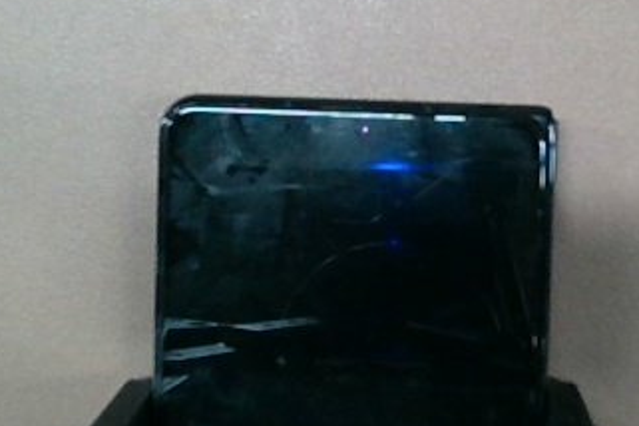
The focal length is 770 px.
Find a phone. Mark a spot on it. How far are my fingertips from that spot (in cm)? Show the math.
Where the fingertips would meet: pixel (356, 413), depth ≈ 16.4 cm
Phone: pixel (351, 309), depth ≈ 14.2 cm
Ahead = object depth - fingertip depth = 14.2 - 16.4 = -2.2 cm
Right of the fingertips ≈ 0.1 cm
Down from the fingertips ≈ -2.7 cm
Distance = √(ahead² + right² + down²) = √((-2.2)² + 0.1² + (-2.7)²) = 3.5 cm
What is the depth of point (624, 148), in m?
0.147
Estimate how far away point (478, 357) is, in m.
0.140
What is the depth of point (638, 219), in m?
0.148
